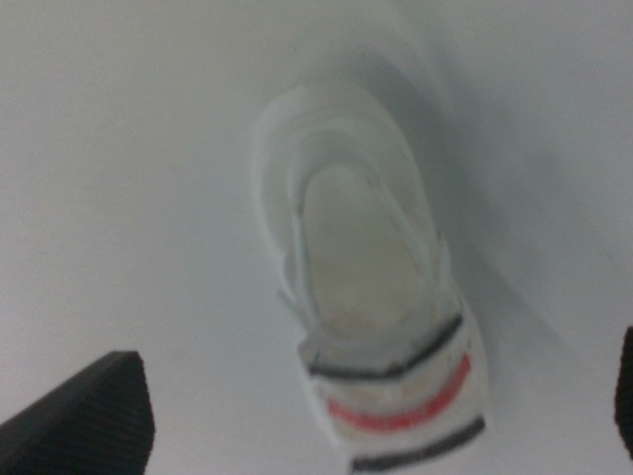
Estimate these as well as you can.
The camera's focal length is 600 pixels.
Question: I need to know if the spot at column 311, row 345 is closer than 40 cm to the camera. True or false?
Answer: True

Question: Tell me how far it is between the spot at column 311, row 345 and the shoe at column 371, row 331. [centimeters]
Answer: 2.0

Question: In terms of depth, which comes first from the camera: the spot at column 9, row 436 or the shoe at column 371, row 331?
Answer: spot at column 9, row 436

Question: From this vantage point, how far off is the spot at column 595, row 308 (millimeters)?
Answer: 198

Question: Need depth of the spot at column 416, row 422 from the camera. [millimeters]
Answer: 183

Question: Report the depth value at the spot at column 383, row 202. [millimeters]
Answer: 176

